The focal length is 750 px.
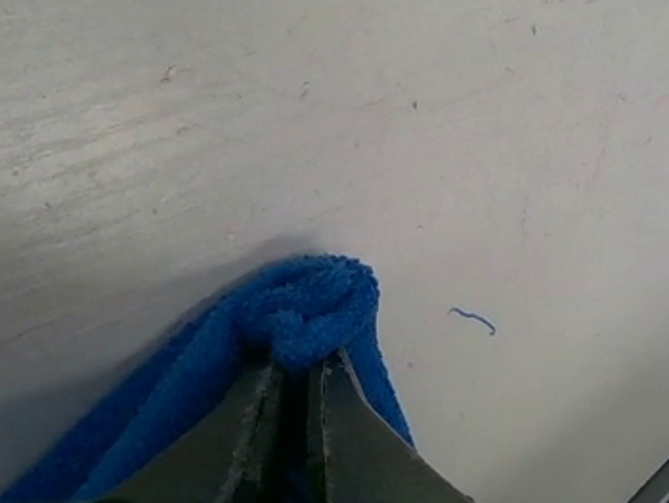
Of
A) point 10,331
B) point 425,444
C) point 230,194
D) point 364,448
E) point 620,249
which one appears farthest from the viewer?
point 620,249

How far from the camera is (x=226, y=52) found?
13.3 centimetres

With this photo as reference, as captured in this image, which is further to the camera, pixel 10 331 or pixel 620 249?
pixel 620 249

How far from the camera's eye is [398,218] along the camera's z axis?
0.572 ft

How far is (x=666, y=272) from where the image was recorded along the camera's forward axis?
281mm

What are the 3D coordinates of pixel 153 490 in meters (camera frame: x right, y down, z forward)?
(-0.019, 0.025, 0.079)

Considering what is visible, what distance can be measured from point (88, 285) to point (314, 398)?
46 mm

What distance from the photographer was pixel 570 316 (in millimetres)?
241

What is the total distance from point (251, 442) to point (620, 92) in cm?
17.9

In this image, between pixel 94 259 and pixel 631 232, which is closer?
pixel 94 259

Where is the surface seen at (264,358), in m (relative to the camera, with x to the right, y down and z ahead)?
(-0.012, 0.019, 0.133)

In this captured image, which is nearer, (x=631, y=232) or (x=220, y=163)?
(x=220, y=163)

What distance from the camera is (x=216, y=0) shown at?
0.129 m

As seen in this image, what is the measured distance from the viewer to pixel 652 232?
0.868 feet

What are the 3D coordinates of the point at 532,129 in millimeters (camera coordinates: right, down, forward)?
(54, -33, 200)

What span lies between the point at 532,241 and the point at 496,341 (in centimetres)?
3.1

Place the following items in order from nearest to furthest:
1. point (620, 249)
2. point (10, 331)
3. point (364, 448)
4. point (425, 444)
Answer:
1. point (364, 448)
2. point (10, 331)
3. point (425, 444)
4. point (620, 249)

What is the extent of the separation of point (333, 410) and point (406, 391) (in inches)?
3.64

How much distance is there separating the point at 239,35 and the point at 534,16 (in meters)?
0.090

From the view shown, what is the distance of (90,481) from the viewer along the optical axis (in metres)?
0.131

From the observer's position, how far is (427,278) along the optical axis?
7.38 inches

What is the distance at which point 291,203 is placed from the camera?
0.152 meters

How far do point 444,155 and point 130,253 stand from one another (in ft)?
0.269
